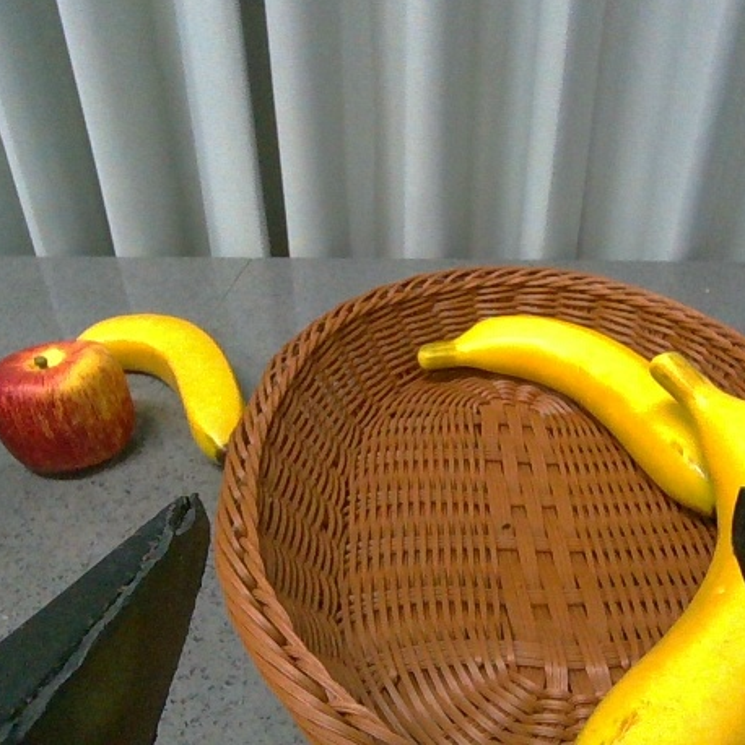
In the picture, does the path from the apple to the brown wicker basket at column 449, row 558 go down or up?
Down
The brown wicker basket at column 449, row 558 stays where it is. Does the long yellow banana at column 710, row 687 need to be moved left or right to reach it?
Left
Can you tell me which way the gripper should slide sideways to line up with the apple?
Left
